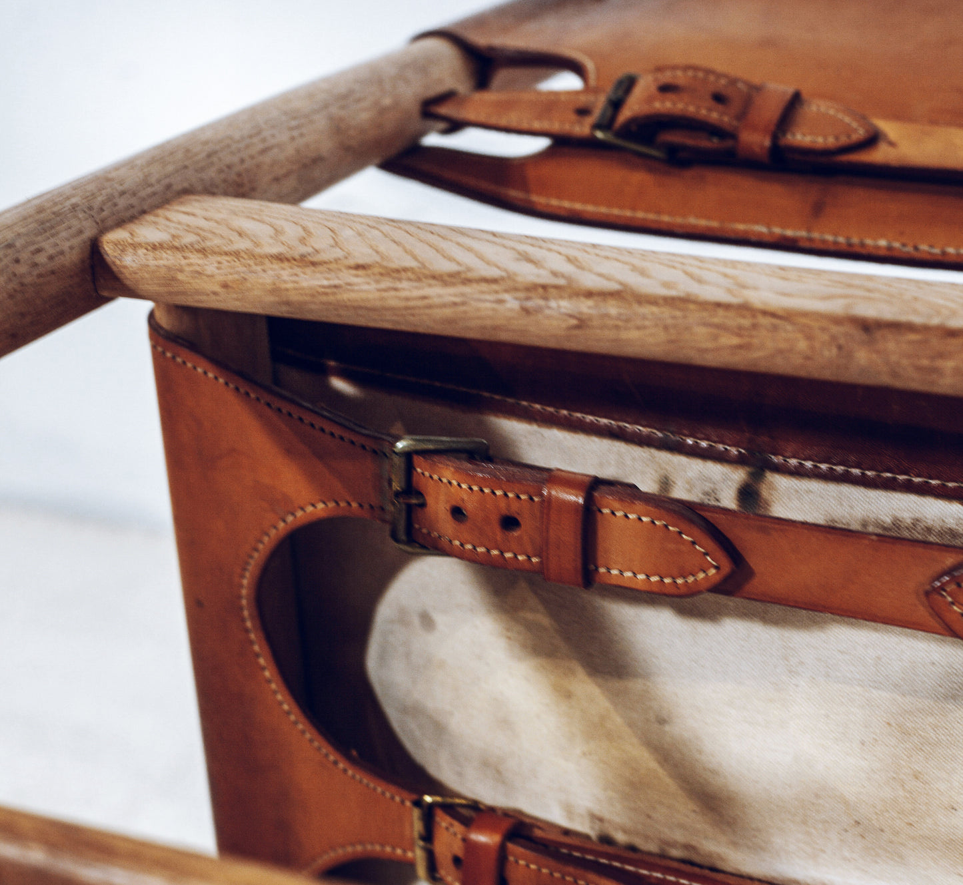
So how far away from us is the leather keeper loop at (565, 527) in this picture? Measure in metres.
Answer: 0.435 metres
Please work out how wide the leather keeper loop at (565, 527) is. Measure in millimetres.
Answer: 13 millimetres
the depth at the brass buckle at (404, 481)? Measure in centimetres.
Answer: 45.4 centimetres
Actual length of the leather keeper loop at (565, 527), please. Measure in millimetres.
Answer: 34 millimetres
